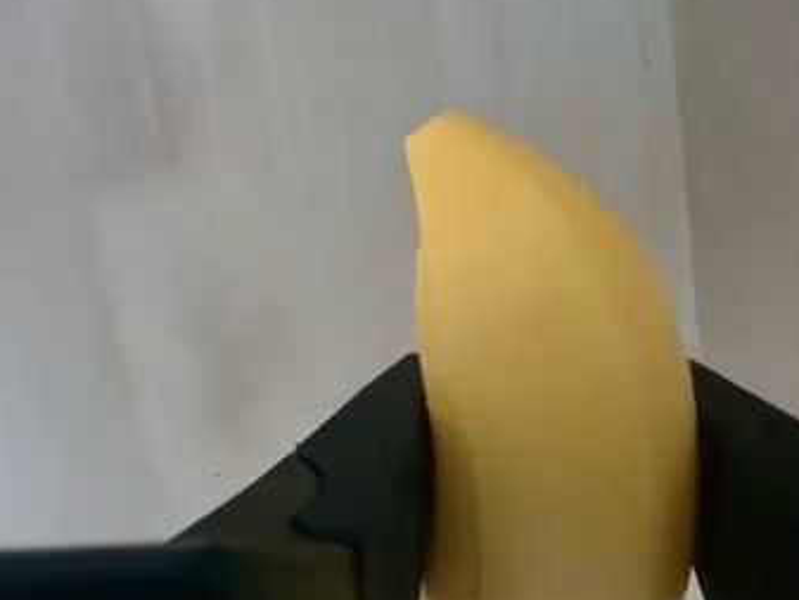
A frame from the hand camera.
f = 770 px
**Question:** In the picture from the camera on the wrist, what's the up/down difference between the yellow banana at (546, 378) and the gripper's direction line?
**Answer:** Up 1.4 cm.

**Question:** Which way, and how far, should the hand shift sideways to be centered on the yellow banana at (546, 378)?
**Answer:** Left 0.4 cm.

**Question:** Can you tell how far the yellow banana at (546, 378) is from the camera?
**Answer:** 8.7 cm.

